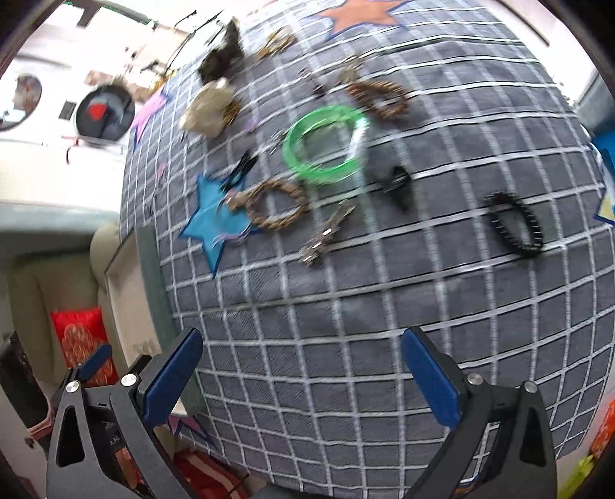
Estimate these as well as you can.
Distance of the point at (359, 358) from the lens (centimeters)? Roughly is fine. About 18 cm.
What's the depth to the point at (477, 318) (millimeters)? About 141 mm.
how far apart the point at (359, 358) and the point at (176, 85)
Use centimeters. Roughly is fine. About 56 cm.
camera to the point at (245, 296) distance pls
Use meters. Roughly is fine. About 0.23 m.
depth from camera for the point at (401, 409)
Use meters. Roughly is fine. About 0.16 m.
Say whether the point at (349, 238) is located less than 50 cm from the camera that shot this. Yes.
